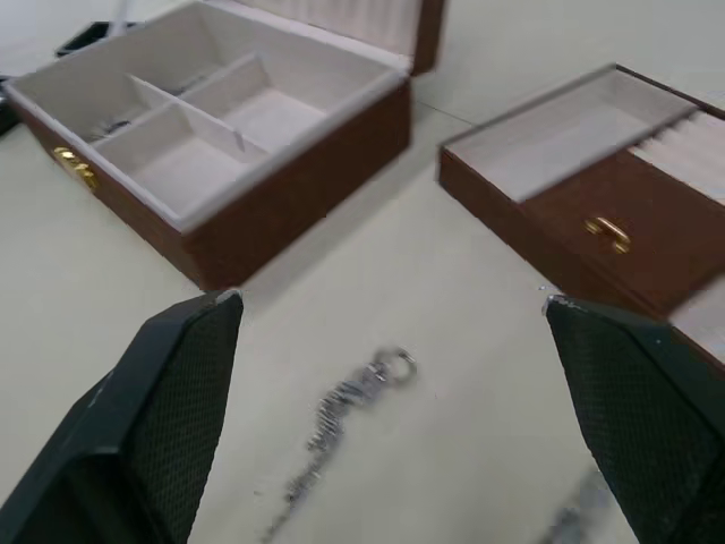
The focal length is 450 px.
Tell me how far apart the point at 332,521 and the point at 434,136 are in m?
0.245

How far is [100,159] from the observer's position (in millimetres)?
229

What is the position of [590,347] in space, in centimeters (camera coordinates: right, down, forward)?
(4.3, 1.5, 8.4)

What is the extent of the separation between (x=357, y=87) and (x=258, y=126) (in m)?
0.078

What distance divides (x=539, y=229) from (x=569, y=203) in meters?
0.022

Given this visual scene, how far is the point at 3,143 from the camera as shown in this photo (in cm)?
34.1

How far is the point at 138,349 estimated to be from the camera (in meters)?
0.067

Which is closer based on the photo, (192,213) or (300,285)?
(192,213)

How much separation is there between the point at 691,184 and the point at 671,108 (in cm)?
7.9

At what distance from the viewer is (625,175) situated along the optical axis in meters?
0.231

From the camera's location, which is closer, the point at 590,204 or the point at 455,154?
the point at 590,204

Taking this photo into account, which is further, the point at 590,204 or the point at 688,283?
the point at 590,204

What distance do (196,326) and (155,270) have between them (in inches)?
7.79

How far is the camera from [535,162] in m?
0.259

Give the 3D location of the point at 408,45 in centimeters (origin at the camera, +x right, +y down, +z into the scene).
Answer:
(2.8, -14.2, 27.9)

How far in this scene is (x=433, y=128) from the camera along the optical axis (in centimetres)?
31.5

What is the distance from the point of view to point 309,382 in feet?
0.658

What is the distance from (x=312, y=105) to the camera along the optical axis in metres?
0.331

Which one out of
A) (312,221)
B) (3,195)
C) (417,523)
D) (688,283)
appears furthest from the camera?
(3,195)

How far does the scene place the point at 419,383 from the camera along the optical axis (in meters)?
0.196

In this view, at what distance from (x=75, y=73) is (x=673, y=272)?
15.49 inches

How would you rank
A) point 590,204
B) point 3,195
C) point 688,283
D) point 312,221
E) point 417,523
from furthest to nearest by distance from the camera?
point 3,195 → point 312,221 → point 590,204 → point 688,283 → point 417,523

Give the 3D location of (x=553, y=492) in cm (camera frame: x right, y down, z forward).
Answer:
(7.1, 8.3, 16.5)
